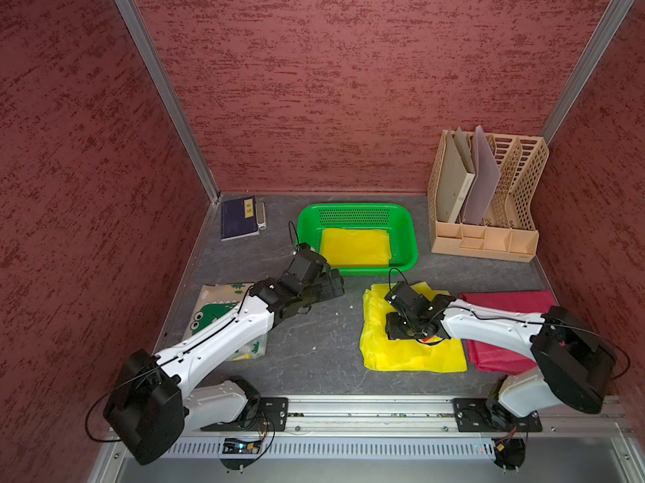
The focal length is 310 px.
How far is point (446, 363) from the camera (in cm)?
82.9
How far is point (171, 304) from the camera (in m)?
0.99
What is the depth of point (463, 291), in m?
0.97
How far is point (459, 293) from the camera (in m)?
0.96
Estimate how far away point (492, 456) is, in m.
0.71
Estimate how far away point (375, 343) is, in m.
0.85
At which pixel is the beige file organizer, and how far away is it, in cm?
(482, 194), 102.2 cm
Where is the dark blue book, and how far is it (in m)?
(238, 219), 1.135 m
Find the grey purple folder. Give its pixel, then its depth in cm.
(488, 169), 95.1 cm
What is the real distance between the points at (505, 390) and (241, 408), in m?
0.54
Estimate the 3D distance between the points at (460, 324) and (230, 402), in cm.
48.1
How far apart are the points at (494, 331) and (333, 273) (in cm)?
37.3
